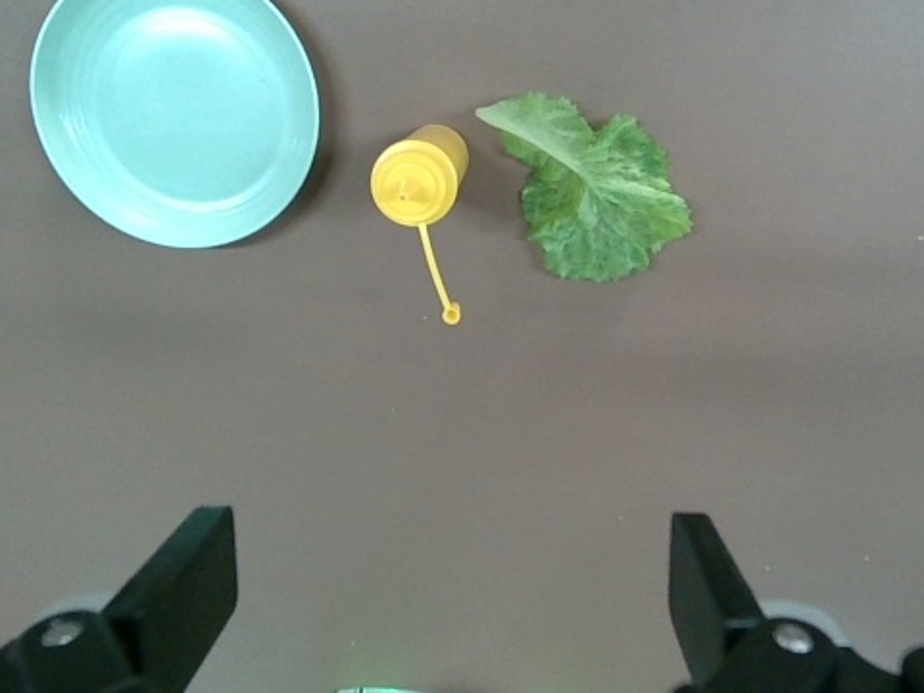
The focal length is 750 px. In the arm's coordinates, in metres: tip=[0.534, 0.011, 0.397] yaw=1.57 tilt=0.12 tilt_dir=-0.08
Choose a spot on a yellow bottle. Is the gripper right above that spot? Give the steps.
Yellow bottle: pixel (419, 169)
Where the gripper would land: (492, 215)
Offset right in the image ~ -0.034 m
Offset up in the image ~ 0.052 m
Image right, in the arm's axes = (cos(yaw), sin(yaw)) = (cos(1.57), sin(1.57)) = (0.001, 1.000)
Image up, in the arm's axes = (-sin(yaw), cos(yaw)) = (-1.000, 0.001)
Move = offset right * image right + offset up * image up = -0.034 * (0.001, 1.000) + 0.052 * (-1.000, 0.001) = (-0.052, -0.034) m
New position = tip + move = (0.534, 0.011) + (-0.052, -0.034) = (0.482, -0.023) m
Distance to move = sqrt((-0.052)**2 + (-0.034)**2) = 0.062 m
Lined up (within 0.02 m)? 0.062 >= 0.02, so no
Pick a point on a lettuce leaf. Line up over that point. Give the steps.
Lettuce leaf: pixel (604, 208)
Where the gripper would land: (492, 215)
Offset right in the image ~ 0.081 m
Offset up in the image ~ 0.008 m
Image right, in the arm's axes = (cos(yaw), sin(yaw)) = (cos(1.57), sin(1.57)) = (0.001, 1.000)
Image up, in the arm's axes = (-sin(yaw), cos(yaw)) = (-1.000, 0.001)
Move = offset right * image right + offset up * image up = 0.081 * (0.001, 1.000) + 0.008 * (-1.000, 0.001) = (-0.008, 0.081) m
New position = tip + move = (0.534, 0.011) + (-0.008, 0.081) = (0.526, 0.092) m
Distance to move = sqrt((-0.008)**2 + 0.081**2) = 0.081 m
Already lined up (within 0.02 m)? 0.081 >= 0.02, so no
